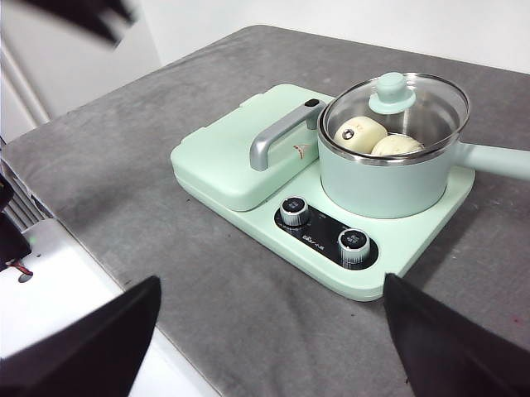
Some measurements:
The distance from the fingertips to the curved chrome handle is 363 millimetres.
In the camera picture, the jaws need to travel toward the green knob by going up.
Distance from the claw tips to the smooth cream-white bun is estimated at 352 millimetres.
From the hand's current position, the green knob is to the right.
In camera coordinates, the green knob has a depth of 384 millimetres.
